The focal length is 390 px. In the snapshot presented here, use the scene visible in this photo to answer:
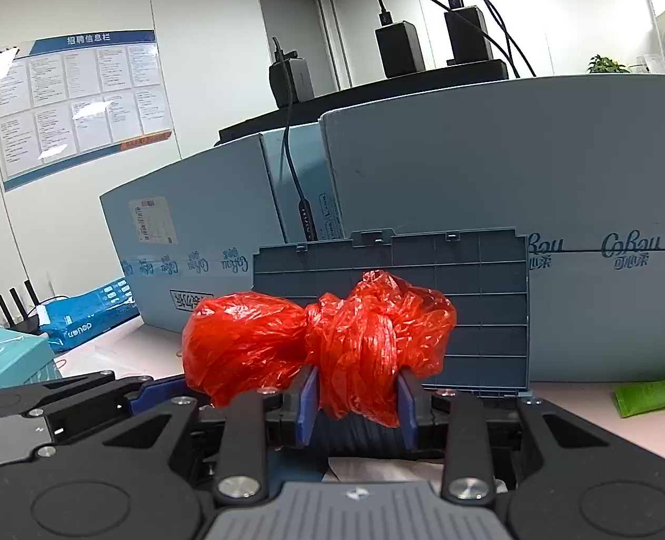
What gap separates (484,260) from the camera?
23.0cm

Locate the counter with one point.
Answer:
(599, 423)

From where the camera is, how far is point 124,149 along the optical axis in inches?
79.74

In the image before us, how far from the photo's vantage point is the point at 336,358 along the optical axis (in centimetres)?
13.3

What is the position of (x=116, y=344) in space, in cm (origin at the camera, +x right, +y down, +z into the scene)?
(-42.8, 14.3, 67.7)

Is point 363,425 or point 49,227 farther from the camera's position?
point 49,227

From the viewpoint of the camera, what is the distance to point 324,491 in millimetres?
56

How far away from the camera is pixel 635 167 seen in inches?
8.93

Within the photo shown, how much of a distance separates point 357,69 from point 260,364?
447.7 centimetres

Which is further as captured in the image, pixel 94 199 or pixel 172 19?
pixel 172 19

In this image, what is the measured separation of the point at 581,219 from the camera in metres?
0.264

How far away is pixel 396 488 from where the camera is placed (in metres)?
0.056

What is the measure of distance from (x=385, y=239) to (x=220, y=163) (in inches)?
9.91

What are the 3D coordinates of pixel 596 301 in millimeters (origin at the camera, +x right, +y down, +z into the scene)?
(224, 26, 279)

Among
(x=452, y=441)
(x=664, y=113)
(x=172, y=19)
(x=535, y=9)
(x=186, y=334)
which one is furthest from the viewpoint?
(x=535, y=9)

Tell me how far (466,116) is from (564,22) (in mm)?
3868

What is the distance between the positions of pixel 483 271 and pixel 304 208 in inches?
9.72

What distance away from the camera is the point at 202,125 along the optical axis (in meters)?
2.521
